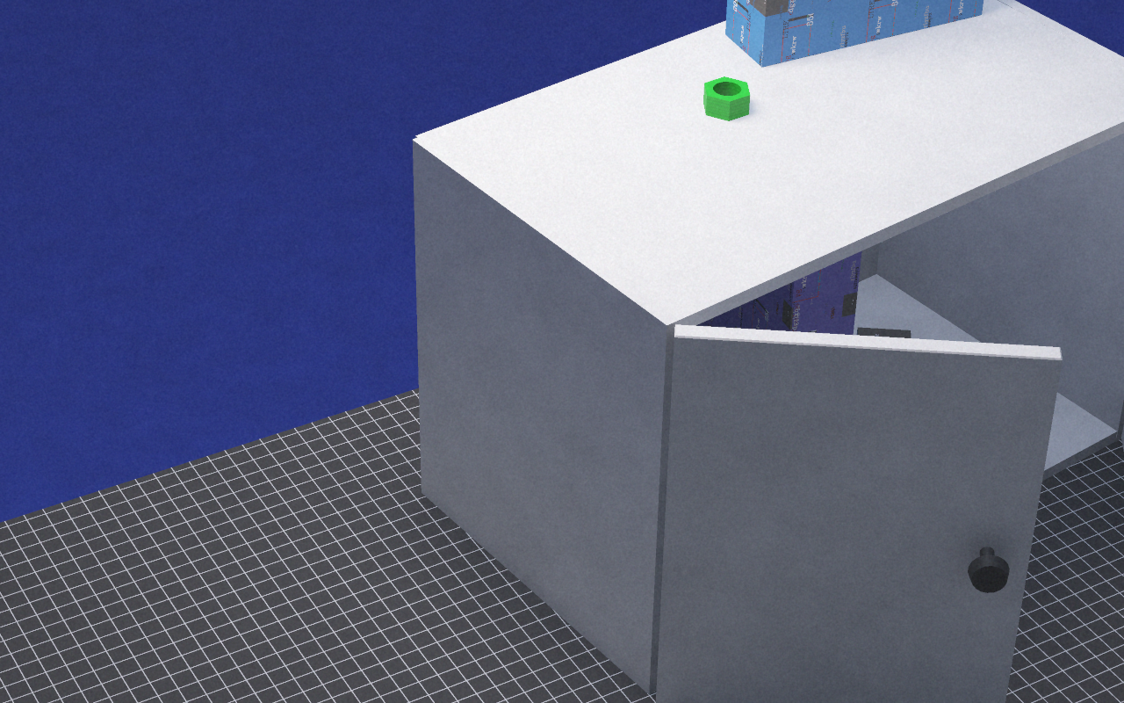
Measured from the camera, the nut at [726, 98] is 1.79 meters away.
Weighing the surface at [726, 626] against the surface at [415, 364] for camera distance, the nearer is the surface at [726, 626].
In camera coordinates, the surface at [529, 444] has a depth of 1.79 meters.
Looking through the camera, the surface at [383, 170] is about 4.09 meters away.
